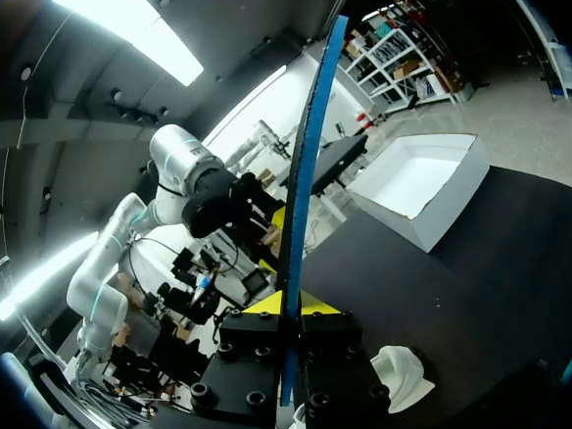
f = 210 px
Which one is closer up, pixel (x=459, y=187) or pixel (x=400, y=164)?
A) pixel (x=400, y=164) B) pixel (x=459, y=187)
B)
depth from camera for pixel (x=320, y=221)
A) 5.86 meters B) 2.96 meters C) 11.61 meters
B)
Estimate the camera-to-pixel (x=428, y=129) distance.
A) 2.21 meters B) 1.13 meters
A)
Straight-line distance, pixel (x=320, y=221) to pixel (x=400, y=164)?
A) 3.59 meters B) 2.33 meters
B)
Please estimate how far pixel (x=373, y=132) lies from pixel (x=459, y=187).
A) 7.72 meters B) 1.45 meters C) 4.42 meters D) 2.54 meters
C)
